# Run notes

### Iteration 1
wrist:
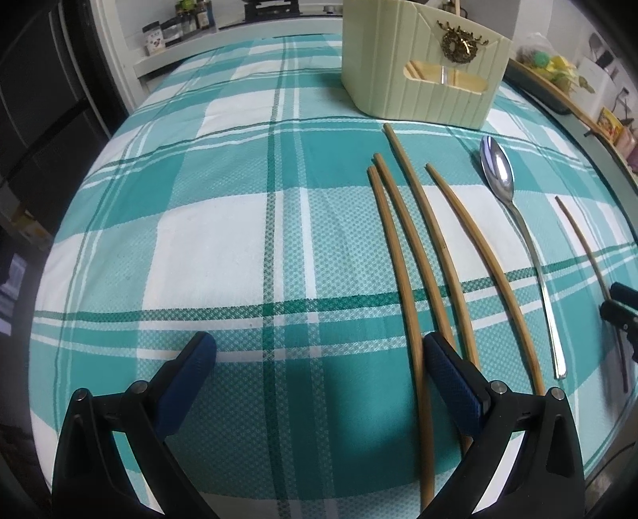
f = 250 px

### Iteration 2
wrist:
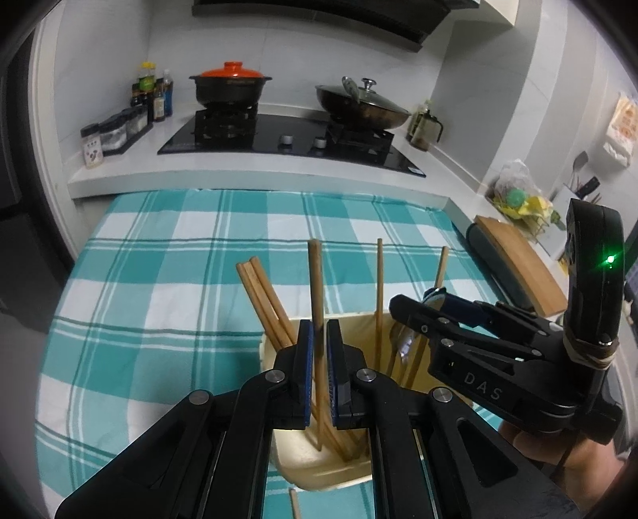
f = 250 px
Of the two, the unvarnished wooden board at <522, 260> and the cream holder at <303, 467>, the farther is the unvarnished wooden board.
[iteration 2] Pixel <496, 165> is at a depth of 25 inches.
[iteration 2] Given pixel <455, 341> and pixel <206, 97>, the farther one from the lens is pixel <206, 97>.
